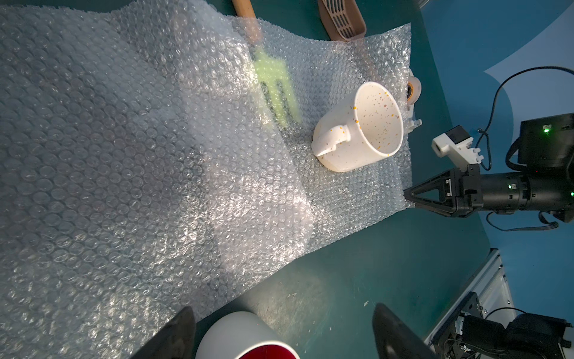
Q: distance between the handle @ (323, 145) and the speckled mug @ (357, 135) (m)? 0.044 meters or so.
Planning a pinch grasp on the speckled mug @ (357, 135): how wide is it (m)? I'd say 0.083 meters.
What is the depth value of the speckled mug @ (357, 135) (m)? I'd estimate 0.235 meters.
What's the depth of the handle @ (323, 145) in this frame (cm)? Maybe 26.1 centimeters.
